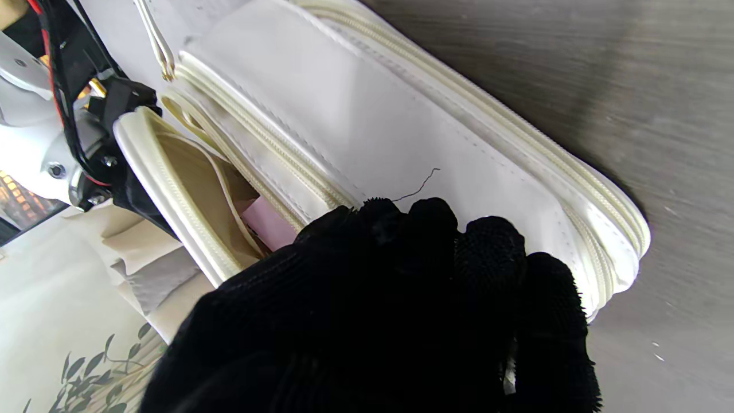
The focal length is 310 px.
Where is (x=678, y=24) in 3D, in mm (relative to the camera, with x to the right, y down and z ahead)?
(87, -53, 83)

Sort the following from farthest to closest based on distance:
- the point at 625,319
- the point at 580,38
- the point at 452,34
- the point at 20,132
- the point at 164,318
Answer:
1. the point at 164,318
2. the point at 20,132
3. the point at 625,319
4. the point at 452,34
5. the point at 580,38

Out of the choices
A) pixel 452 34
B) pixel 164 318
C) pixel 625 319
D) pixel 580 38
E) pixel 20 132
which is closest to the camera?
pixel 580 38

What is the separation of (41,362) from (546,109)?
93.2 cm

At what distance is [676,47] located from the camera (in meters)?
0.09

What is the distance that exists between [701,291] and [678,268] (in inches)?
0.53

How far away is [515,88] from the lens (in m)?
0.13

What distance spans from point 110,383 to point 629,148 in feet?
2.82

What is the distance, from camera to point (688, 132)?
97mm

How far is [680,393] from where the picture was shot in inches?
7.00

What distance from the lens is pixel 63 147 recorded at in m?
0.23

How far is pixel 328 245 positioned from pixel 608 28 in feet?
0.35

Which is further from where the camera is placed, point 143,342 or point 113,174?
point 143,342

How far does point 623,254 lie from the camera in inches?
4.97

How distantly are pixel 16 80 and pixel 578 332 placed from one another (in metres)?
0.36

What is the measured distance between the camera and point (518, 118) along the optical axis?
0.13 meters

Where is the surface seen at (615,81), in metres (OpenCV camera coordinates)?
(0.084, -0.045, 0.102)

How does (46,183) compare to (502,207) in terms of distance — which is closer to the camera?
(502,207)

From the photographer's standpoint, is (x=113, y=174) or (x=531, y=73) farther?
(x=113, y=174)

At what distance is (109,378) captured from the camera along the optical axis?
62.5 cm

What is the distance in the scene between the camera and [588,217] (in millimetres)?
125

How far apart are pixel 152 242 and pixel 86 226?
0.16 metres

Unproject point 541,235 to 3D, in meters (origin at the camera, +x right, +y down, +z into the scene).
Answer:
(0.077, 0.007, 0.131)
